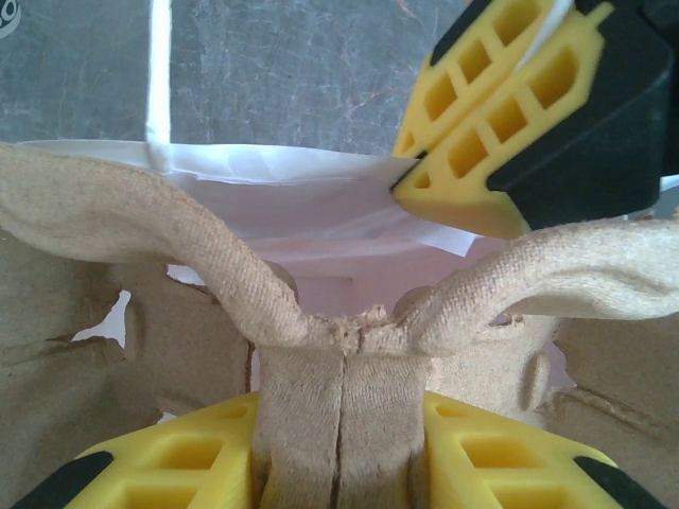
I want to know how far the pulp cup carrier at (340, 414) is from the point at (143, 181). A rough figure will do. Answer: approx. 5 centimetres
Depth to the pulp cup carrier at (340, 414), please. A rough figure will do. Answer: approx. 6 centimetres
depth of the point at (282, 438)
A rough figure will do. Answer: approx. 6 centimetres
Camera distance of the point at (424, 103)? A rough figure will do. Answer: approx. 12 centimetres
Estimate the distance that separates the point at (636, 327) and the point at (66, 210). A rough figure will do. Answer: approx. 13 centimetres
